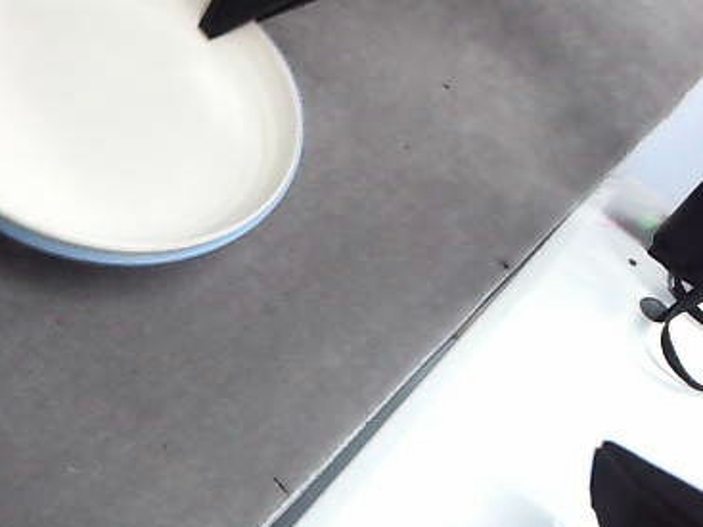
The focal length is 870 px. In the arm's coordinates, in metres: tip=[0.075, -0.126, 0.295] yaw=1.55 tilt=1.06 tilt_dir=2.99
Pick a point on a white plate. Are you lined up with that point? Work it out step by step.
White plate: at (64, 96)
Spot straight below the gripper: below the picture
Error right in the picture ≈ -0.072 m
Error up in the picture ≈ 0.330 m
Picture right, in the arm's axes = (cos(yaw), sin(yaw)) = (cos(1.55), sin(1.55)) = (0.021, 1.000)
Picture up, in the arm's axes = (-sin(yaw), cos(yaw)) = (-1.000, 0.021)
Move = error right × picture right + error up × picture up = -0.072 × (0.021, 1.000) + 0.330 × (-1.000, 0.021) = (-0.332, -0.065) m
Goal = tip + move = (0.075, -0.126) + (-0.332, -0.065) = (-0.257, -0.191) m
Distance to move = √((-0.332)² + (-0.065)²) = 0.338 m
Lined up (within 0.02 m)? 0.338 ≥ 0.02, so no
